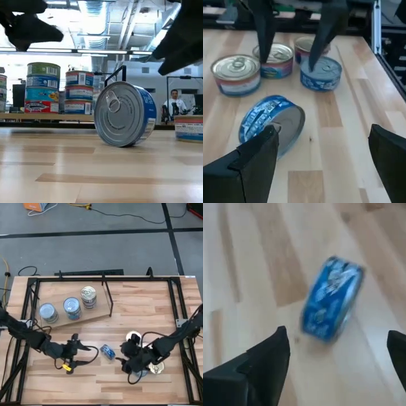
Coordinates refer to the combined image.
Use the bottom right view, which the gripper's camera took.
From the fingertips, how far forward (along the gripper axis) is the tin seen at (330, 299)? (in centimeters) Round it. Use a full sentence. In the gripper's forward direction, the gap from the tips to the tin seen at (330, 299) measures 6 centimetres.
